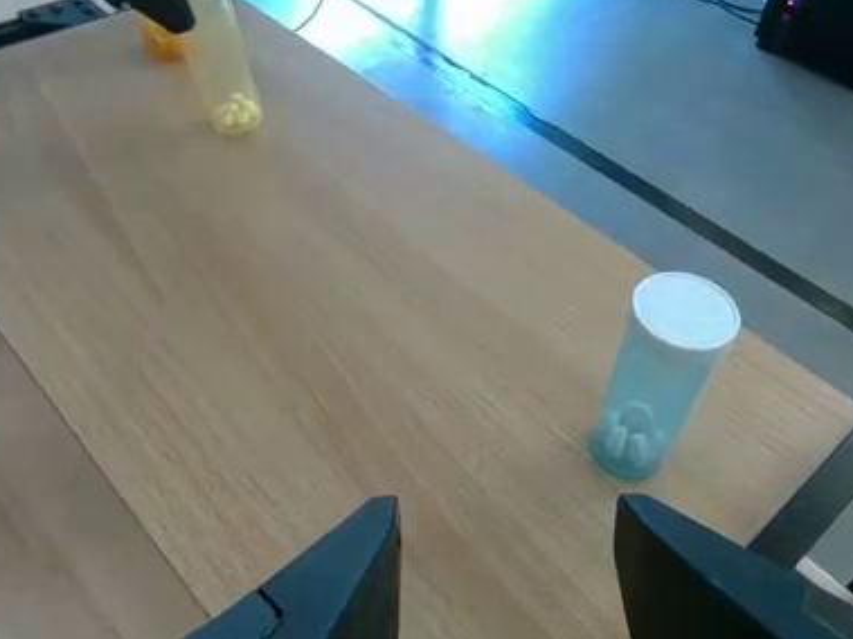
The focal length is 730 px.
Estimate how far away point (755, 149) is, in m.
2.11
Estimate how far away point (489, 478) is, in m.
0.21
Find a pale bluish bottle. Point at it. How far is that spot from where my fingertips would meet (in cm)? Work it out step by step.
Where the fingertips would meet: at (522, 524), depth ≈ 10.9 cm
Pale bluish bottle: at (685, 322), depth ≈ 17.4 cm
Forward = object depth - fingertip depth = 17.4 - 10.9 = 6.5 cm
Right of the fingertips ≈ 4.5 cm
Down from the fingertips ≈ -3.7 cm
Straight-line distance = √(forward² + right² + down²) = √(6.5² + 4.5² + (-3.7)²) = 8.7 cm
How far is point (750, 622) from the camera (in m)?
0.07
